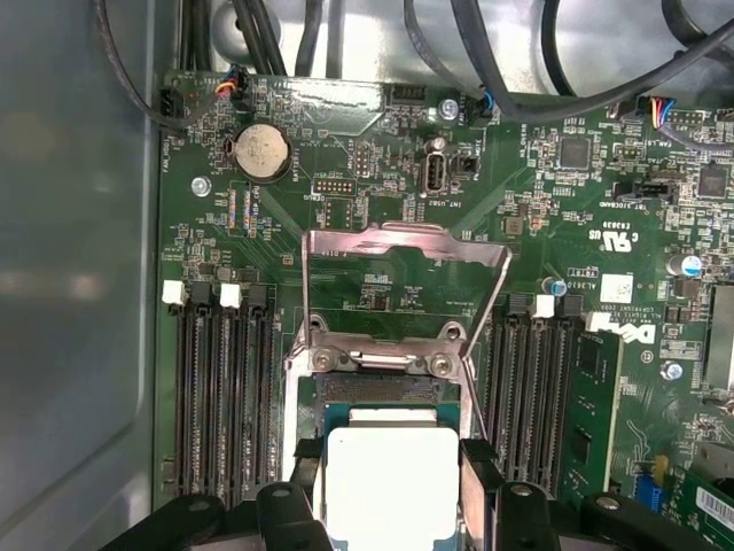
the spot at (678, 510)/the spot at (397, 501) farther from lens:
The spot at (678, 510).
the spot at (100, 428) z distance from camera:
15 cm.
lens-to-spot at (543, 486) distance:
19 cm.
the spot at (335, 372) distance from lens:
18 cm.
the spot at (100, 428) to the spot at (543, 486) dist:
17 cm.
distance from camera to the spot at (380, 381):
18 cm.
